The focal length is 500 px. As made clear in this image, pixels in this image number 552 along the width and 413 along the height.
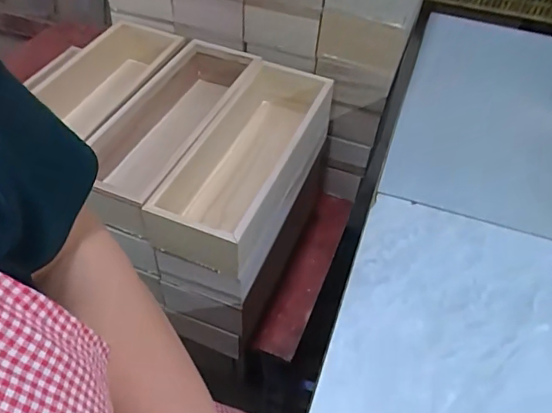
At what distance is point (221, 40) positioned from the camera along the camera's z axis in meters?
0.690

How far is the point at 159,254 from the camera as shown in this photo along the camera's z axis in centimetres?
51.8

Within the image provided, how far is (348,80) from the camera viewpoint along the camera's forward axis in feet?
2.183

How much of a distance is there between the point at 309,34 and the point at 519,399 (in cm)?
46.9

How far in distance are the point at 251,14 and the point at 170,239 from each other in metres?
0.317

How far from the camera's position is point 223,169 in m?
0.579

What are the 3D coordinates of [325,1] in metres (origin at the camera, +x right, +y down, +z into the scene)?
(0.059, -0.244, 0.592)

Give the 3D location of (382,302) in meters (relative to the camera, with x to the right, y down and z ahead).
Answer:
(0.092, 0.083, 0.428)

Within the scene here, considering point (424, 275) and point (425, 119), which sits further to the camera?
point (425, 119)

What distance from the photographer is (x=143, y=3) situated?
69.9 cm

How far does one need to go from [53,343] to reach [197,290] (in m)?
0.371

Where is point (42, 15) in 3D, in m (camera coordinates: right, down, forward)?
(-0.880, -0.720, 1.866)

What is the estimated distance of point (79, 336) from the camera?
19.3cm

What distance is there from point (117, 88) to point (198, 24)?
0.545 feet

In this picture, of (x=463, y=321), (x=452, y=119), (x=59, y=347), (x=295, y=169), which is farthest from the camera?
(x=452, y=119)

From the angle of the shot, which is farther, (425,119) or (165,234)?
(425,119)

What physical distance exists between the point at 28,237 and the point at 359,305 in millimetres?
279

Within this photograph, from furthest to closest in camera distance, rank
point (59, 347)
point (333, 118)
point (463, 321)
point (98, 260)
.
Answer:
point (333, 118)
point (463, 321)
point (98, 260)
point (59, 347)

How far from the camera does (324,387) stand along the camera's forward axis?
0.376 metres

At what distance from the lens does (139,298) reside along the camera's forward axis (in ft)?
1.046

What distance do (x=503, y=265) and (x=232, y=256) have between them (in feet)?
0.818

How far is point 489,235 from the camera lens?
18.63 inches

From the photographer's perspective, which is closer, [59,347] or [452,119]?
[59,347]
